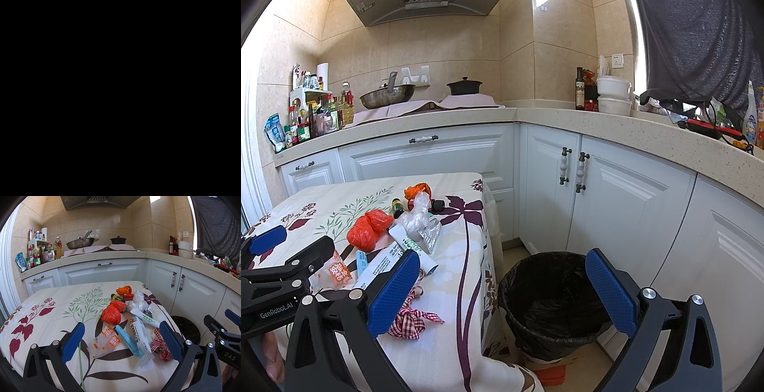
Which one is more in the foreground, the blue packet at pixel (128, 340) or the red checked ribbon at pixel (160, 346)?
The red checked ribbon.
How much distance separates the camera from the orange plastic bag at pixel (112, 313)?
Approximately 0.223 metres.
The stone counter at pixel (90, 256) farther than the white tube at pixel (141, 334) by?
Approximately 0.461 metres.
Let me know the depth of the pot at pixel (118, 240).
Approximately 0.894 metres.
Which one's nearer, the flowered tablecloth at pixel (45, 313) or the wok at pixel (80, 243)?
The flowered tablecloth.
